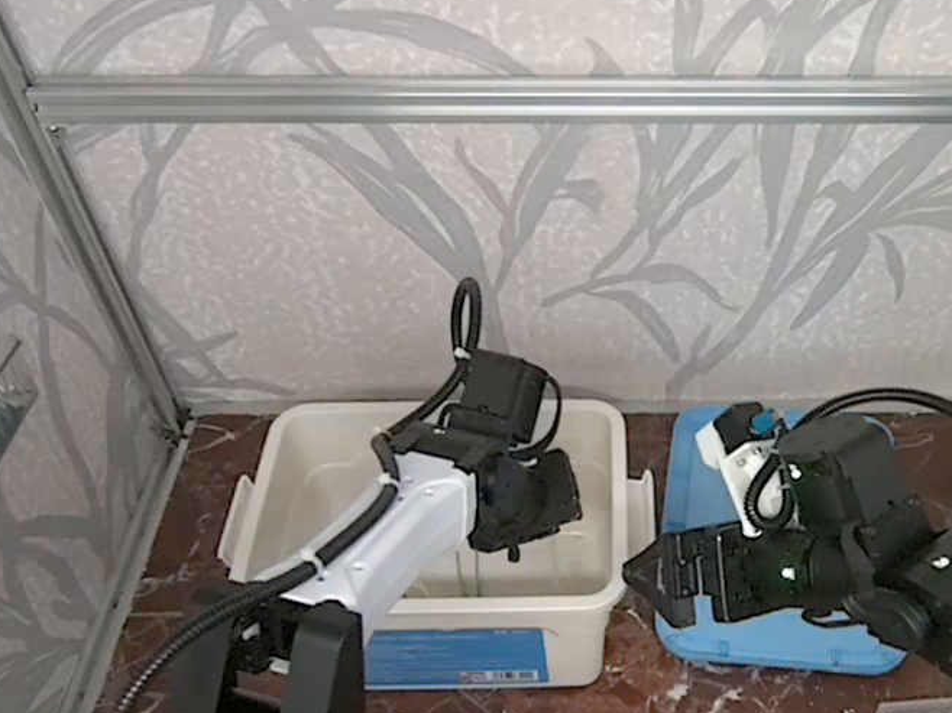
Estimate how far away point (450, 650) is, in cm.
93.6
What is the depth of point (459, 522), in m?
0.71
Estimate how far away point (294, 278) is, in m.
1.15
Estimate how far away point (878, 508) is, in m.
0.64
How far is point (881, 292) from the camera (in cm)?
117.0
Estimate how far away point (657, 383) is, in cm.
125.9
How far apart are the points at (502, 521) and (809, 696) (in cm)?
35.1
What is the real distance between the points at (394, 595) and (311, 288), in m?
0.62
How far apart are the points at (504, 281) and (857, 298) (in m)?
0.39
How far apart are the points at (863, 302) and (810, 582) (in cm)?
57.7
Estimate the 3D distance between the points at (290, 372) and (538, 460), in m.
0.47
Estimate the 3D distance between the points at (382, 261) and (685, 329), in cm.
33.8
